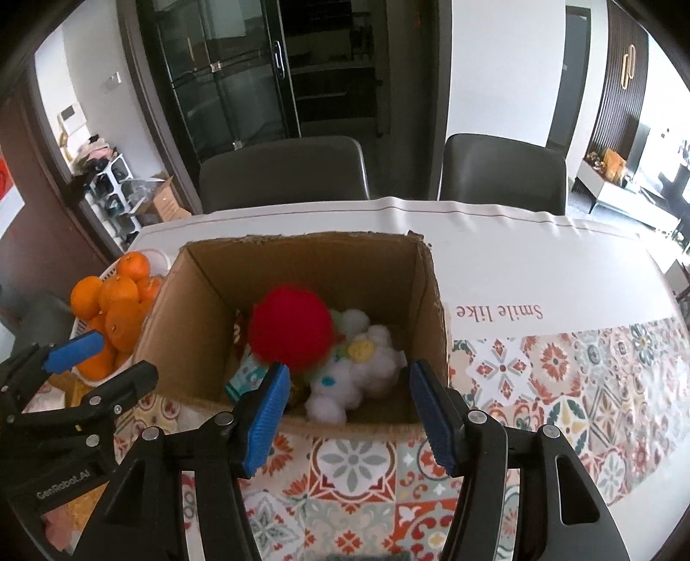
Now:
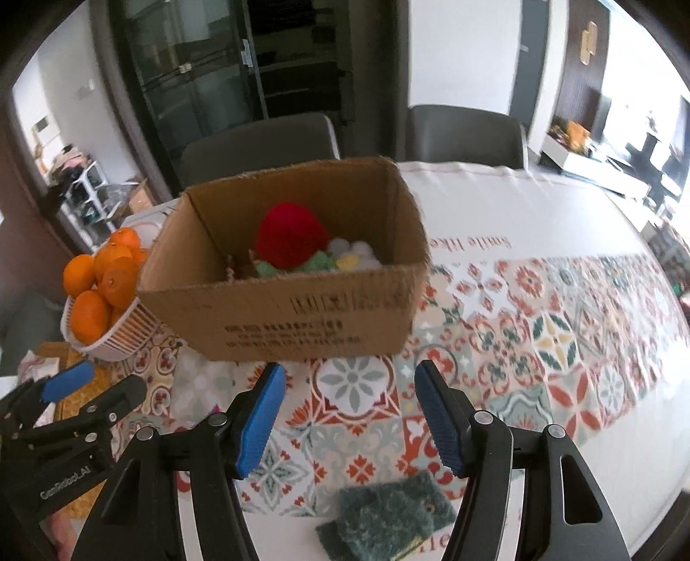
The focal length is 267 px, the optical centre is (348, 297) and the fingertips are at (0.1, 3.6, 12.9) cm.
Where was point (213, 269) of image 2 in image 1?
[219, 325]
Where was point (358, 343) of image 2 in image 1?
[363, 427]
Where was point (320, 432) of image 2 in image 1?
[315, 505]
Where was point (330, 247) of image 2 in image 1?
[344, 324]
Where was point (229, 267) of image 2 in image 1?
[236, 323]
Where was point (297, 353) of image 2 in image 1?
[300, 429]
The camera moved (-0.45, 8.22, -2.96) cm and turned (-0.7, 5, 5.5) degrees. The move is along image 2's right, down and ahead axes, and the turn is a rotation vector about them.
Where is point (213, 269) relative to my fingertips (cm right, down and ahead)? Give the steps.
Match in image 1: (219, 325)
Lens distortion: too large to triangulate
Depth by eye ≈ 31.2 cm
Right of the camera ≈ -17.5 cm
Down from the camera ≈ -3.6 cm
From the fingertips = (right, down, depth) - fingertips = (-17.5, -3.6, 31.2) - (0.1, 3.6, 12.9) = (-17.6, -7.2, 18.3) cm
If I closed now, would that point be between the fingertips? no
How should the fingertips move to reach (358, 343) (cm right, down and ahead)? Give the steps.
Match in image 1: (363, 427)
Lens distortion: too large to triangulate
Depth by eye ≈ 24.8 cm
Right of the camera = (x - centre x) · depth / focal length = (358 - 348) · 24.8 / 267 = 0.9 cm
Down from the camera = (y - centre y) · depth / focal length = (343 - 297) · 24.8 / 267 = 4.3 cm
From the fingertips = (right, down, depth) - fingertips = (0.9, 4.3, 24.8) - (0.1, 3.6, 12.9) = (0.8, 0.7, 11.9) cm
If I closed now, would that point be between the fingertips? no
